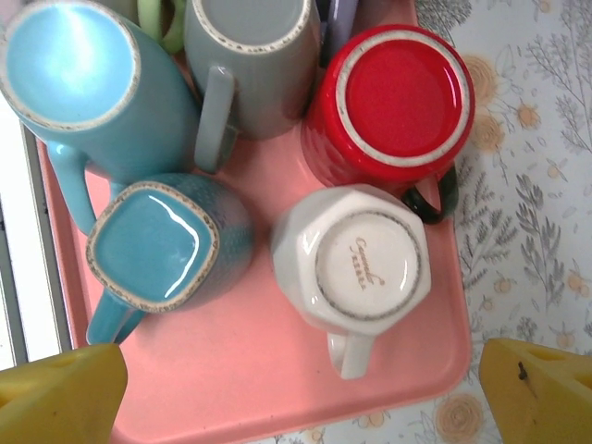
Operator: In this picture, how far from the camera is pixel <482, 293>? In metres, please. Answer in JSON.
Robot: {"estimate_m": 0.278}
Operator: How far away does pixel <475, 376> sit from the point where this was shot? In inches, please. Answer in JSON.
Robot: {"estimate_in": 10.9}
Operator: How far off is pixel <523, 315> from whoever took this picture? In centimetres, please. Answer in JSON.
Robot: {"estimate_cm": 28.1}
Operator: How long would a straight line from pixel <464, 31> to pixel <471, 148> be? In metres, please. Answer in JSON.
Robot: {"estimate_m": 0.091}
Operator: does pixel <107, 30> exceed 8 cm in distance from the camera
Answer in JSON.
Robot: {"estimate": true}
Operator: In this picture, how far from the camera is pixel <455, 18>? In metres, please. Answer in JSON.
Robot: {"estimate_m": 0.278}
